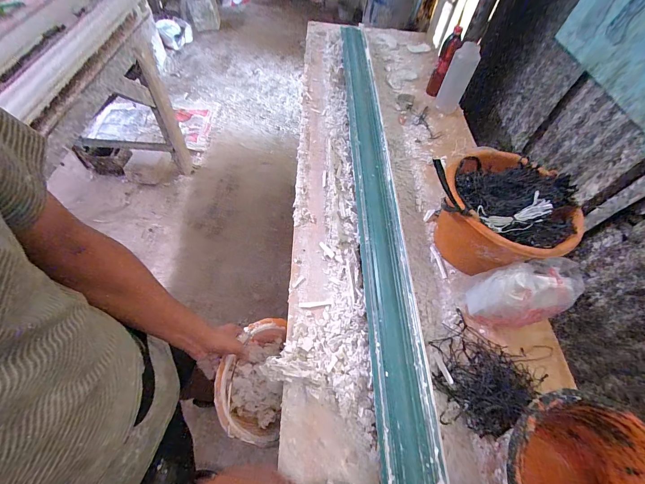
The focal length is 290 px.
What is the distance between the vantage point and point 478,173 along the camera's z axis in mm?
653

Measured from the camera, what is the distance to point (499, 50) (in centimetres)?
156.7

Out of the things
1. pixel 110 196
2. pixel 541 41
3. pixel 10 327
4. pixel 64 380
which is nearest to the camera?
pixel 10 327

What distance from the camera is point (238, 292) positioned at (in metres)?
1.550

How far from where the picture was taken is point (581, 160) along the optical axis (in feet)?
3.682

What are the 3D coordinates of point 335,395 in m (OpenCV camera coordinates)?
(0.024, 0.293, 0.547)

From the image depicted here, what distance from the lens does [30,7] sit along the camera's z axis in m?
1.183

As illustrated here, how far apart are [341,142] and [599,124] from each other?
38.93 inches

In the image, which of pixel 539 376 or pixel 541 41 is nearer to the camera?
pixel 539 376

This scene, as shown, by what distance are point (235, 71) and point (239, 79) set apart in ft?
0.256

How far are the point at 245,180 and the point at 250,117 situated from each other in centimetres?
66.9

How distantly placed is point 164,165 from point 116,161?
0.288m

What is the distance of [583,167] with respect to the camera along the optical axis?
1.113 m

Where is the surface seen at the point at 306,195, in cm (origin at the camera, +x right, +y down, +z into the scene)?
(-4.7, -13.2, 81.6)

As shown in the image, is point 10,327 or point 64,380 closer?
point 10,327

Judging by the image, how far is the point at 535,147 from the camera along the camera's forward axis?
1.372m

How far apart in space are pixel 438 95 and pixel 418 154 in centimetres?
31.1

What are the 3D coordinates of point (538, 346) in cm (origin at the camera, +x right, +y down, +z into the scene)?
(47.9, 23.2, 63.7)

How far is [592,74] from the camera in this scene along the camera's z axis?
1069mm

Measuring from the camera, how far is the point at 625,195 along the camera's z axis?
0.916m

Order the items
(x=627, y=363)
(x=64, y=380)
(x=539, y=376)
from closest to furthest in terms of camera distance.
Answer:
(x=64, y=380), (x=539, y=376), (x=627, y=363)

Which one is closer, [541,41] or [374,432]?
[374,432]

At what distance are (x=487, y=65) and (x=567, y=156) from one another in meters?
0.801
